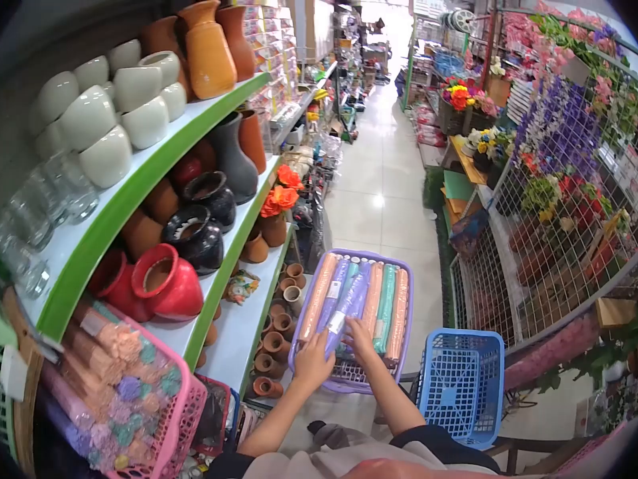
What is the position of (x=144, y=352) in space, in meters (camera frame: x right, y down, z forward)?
(-0.290, 0.191, 0.300)

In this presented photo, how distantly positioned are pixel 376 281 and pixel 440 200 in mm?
1526

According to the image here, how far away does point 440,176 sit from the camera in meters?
1.946

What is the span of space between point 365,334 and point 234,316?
60.7 centimetres

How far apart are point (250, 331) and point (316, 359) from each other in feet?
1.645

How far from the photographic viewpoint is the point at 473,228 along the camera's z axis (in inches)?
49.49

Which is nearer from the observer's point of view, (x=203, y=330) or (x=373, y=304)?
(x=203, y=330)

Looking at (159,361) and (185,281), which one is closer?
(159,361)

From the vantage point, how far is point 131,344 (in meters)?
0.267

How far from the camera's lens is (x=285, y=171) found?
0.897 metres

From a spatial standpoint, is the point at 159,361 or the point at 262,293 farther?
the point at 262,293

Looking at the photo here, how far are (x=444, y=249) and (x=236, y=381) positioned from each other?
179.9cm

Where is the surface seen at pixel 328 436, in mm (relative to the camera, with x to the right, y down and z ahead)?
(54, 984, 927)

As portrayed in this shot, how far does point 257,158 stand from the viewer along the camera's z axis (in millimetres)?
755

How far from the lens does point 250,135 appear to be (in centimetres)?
70.9

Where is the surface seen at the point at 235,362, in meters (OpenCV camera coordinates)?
(-0.310, 0.461, 0.791)

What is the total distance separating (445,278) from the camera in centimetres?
166.2

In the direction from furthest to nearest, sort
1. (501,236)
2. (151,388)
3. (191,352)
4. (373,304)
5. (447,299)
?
(447,299) > (501,236) > (373,304) > (191,352) > (151,388)

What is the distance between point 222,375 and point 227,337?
0.157 meters

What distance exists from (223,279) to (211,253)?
8.0 centimetres

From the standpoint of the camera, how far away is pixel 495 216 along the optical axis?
1.094 meters

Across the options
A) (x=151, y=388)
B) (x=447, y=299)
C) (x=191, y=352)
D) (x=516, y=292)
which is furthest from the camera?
(x=447, y=299)

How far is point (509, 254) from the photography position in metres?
0.923
